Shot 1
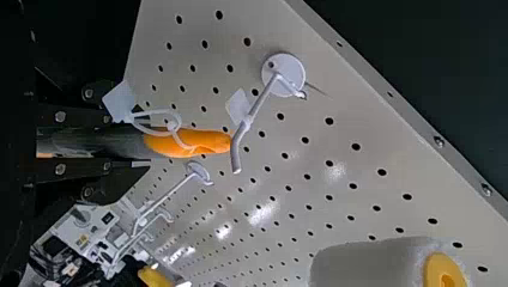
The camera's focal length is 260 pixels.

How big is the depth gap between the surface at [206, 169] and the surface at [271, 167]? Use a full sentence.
With the surface at [271, 167] set to zero depth, the surface at [206, 169] sits at 5.5 centimetres.
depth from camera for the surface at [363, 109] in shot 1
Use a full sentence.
The depth of the surface at [363, 109] in shot 1 is 18.2 centimetres.
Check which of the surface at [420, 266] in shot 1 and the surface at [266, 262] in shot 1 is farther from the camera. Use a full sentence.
For the surface at [420, 266] in shot 1 versus the surface at [266, 262] in shot 1, the deeper object is the surface at [266, 262] in shot 1.
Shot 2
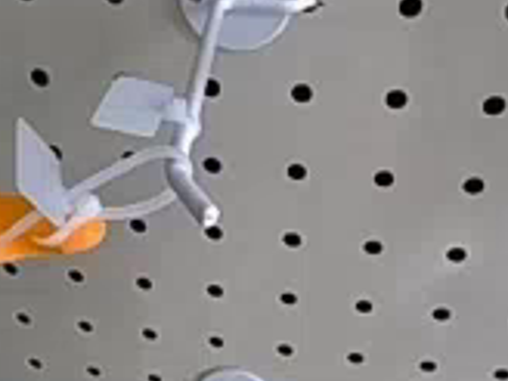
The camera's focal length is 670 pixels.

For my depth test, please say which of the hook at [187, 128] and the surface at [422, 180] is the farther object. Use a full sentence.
Comparing the hook at [187, 128] with the surface at [422, 180], the object at greater depth is the surface at [422, 180].
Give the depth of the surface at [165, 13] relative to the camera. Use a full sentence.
The image puts the surface at [165, 13] at a depth of 20.6 centimetres.
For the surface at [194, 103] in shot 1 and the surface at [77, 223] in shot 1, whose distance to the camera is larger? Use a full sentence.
Comparing how far the surface at [194, 103] in shot 1 and the surface at [77, 223] in shot 1 are from the camera, the farther is the surface at [77, 223] in shot 1.
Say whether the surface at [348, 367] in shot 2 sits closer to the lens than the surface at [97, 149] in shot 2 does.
No.
